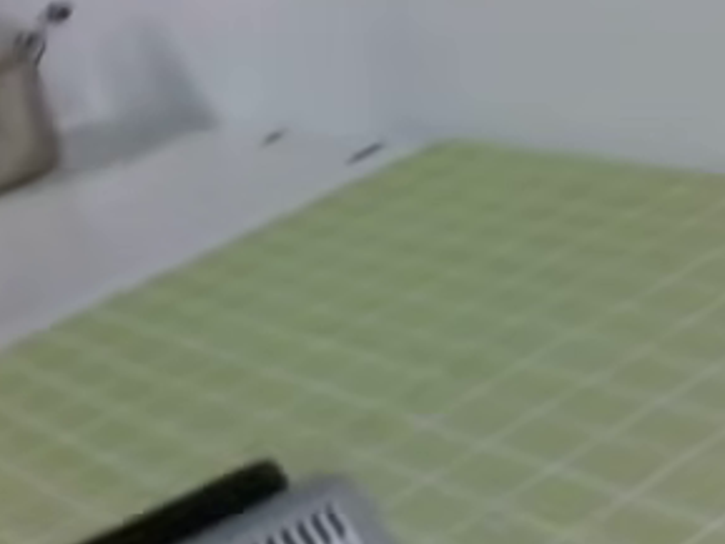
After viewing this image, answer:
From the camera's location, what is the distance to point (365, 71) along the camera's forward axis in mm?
1261

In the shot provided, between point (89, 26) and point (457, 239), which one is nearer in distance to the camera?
point (457, 239)

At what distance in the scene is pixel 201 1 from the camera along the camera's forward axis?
1.40m

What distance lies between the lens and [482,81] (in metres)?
1.16

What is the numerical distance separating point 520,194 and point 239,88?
426 mm

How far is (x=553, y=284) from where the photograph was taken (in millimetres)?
908

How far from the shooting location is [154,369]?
0.91m

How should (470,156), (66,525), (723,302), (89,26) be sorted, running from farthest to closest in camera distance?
(89,26) > (470,156) > (723,302) > (66,525)

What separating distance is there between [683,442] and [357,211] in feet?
1.44

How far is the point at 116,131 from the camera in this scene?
1.50m

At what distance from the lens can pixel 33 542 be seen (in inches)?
28.96

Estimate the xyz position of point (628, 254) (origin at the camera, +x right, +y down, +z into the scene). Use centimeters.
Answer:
(15.8, -1.0, 92.9)

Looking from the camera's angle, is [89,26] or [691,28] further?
[89,26]

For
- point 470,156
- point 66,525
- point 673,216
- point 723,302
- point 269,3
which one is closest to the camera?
point 66,525

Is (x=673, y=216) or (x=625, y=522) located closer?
(x=625, y=522)

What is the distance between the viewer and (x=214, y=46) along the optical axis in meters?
1.41

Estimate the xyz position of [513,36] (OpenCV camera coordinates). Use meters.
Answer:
(0.107, -0.168, 1.115)

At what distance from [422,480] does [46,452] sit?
23.0 centimetres

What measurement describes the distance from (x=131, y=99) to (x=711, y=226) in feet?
2.58

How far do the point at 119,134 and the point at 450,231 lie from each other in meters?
0.56

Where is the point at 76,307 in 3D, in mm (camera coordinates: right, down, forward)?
(-199, 24, 1051)

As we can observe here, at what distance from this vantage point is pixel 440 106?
1.21 m

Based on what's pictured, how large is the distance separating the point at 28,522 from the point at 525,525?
0.26 meters
